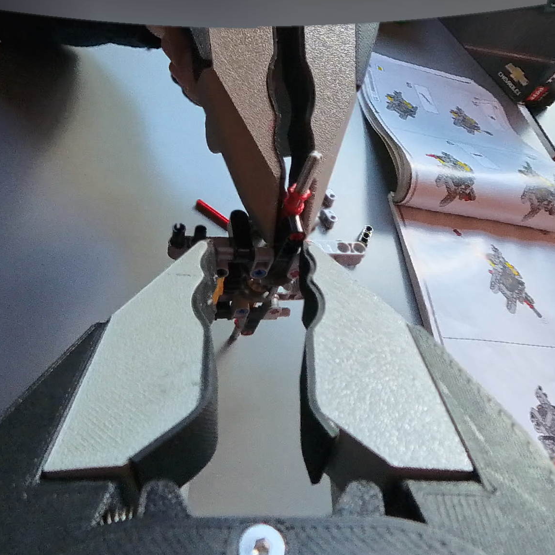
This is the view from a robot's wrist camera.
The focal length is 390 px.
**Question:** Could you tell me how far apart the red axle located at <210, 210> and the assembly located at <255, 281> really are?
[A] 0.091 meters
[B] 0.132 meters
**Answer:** B

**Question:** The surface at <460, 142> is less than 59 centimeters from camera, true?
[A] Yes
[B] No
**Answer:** A

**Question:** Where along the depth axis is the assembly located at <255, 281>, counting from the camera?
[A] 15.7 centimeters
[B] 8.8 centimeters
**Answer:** A

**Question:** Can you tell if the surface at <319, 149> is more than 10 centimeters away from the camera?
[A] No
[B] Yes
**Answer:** B

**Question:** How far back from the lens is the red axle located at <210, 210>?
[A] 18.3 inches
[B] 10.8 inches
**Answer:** B

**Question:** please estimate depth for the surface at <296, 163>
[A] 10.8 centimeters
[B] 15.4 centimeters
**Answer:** B

